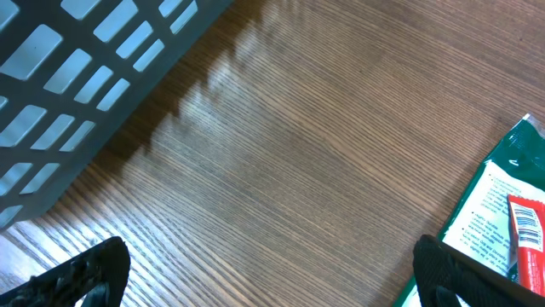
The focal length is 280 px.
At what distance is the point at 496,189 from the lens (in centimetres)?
21.1

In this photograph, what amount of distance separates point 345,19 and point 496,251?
221mm

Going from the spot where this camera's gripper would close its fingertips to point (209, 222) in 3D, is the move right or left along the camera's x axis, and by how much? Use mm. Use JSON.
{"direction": "left", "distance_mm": 52}

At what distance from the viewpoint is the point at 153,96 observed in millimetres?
243

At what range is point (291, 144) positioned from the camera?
9.16 inches

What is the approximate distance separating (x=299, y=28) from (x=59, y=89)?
0.19 meters

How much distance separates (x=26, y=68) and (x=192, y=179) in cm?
12.6

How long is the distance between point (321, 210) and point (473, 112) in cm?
15.3

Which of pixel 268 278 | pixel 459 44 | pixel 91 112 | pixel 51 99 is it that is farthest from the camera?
pixel 459 44

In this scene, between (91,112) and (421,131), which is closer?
(91,112)

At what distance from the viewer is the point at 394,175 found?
0.742 ft

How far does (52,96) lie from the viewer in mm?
151

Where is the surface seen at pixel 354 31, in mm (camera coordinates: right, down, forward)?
(72, -109, 245)

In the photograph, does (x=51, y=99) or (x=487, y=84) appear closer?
(x=51, y=99)

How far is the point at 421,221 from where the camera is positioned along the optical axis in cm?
22.0

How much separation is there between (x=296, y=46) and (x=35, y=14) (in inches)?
7.10

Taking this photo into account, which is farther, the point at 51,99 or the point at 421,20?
the point at 421,20

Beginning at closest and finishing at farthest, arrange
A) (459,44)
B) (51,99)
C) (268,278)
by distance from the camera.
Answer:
1. (51,99)
2. (268,278)
3. (459,44)

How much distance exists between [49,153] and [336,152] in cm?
20.6

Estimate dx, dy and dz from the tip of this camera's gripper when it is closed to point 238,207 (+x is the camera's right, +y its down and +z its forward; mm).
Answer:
(-28, 10, 132)

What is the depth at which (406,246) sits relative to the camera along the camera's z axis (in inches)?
8.58

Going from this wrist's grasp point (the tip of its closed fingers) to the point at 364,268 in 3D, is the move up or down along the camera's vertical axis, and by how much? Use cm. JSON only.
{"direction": "down", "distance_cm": 5.6}

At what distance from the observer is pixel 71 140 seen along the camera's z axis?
20.0cm

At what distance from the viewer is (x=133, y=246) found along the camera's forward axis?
8.89 inches

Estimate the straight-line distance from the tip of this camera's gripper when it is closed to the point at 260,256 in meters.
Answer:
0.14

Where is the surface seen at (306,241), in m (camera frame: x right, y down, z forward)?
(0.026, 0.070, 0.221)

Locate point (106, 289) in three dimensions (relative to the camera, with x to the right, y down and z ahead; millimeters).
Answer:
(-48, 39, 79)
